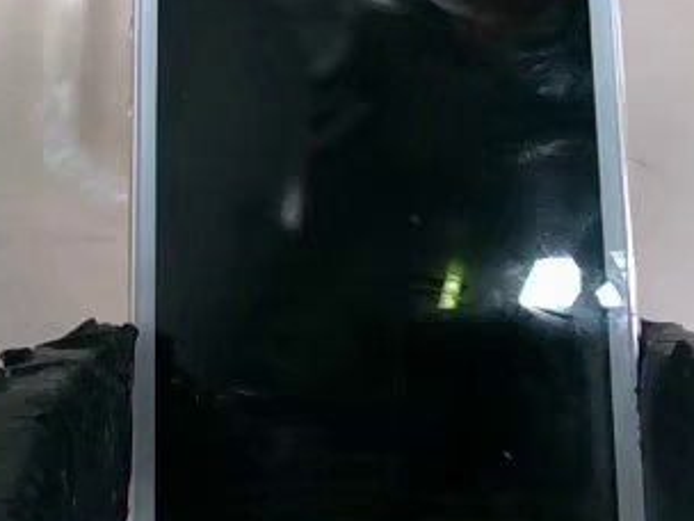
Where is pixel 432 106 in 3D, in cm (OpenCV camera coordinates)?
(0.9, -1.7, 10.0)

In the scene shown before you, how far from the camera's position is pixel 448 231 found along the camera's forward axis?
97 mm

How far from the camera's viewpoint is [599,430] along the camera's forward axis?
92 millimetres

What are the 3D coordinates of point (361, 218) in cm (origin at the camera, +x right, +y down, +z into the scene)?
(0.1, -0.5, 9.8)

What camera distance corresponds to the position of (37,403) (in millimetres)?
75

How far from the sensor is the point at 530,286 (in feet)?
0.31

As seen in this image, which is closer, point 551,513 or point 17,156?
point 551,513

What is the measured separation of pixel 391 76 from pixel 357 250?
2.0cm

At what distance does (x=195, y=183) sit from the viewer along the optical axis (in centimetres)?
10.1

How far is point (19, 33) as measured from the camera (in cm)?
11.6

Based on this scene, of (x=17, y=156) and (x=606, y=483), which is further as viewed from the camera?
(x=17, y=156)

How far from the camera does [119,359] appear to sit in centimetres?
9.3

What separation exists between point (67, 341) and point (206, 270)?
1.7 cm

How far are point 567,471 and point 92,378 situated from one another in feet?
0.16

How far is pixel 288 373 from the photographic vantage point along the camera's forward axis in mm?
95

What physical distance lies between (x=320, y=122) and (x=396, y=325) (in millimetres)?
24

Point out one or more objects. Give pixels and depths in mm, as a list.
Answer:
- white smartphone [377,286]: 96 mm
